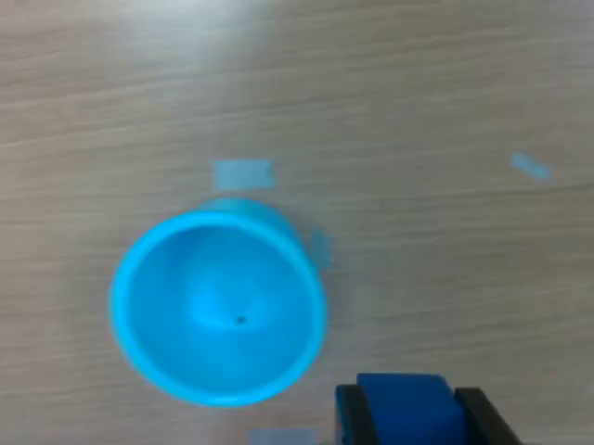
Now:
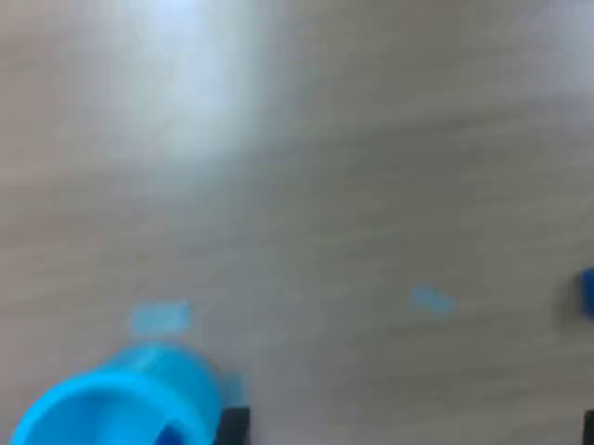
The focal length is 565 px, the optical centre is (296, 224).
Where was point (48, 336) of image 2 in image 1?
[127, 186]
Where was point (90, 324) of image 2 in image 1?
[171, 176]
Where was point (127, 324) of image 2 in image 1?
[209, 177]
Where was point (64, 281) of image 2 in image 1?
[144, 129]
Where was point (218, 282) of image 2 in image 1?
[306, 138]
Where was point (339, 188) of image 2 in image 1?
[445, 38]
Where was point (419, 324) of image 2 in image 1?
[513, 189]
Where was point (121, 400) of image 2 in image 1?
[203, 253]
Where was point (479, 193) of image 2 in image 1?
out of view
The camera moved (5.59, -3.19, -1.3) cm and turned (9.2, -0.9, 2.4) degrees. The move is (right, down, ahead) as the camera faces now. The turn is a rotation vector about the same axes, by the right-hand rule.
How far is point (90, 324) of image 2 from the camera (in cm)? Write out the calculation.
In image 1: (171, 176)
Lens distortion: small
With the camera's turn undone = (171, 176) rotated by (-9.2, 0.9, -2.4) degrees = (180, 272)
Parallax in x = 180 - 90 = 90 px
Pixels from centre = 180 - 296 = -116 px
Depth = (focal length × move right - pixels from centre × move ahead) / parallax = (565 × 5.59 - (-116) × (-1.3)) / 90 = (3158.35 - 150.8) / 90 = 3007.55 / 90 = 33.4 cm
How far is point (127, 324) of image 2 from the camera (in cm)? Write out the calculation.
In image 1: (209, 177)
Lens distortion: small
With the camera's turn undone = (209, 177) rotated by (-9.2, 0.9, -2.4) degrees = (218, 271)
Parallax in x = 218 - 127 = 91 px
Pixels from centre = 218 - 296 = -78 px
Depth = (focal length × move right - pixels from centre × move ahead) / parallax = (565 × 5.59 - (-78) × (-1.3)) / 91 = (3158.35 - 101.4) / 91 = 3056.95 / 91 = 33.6 cm
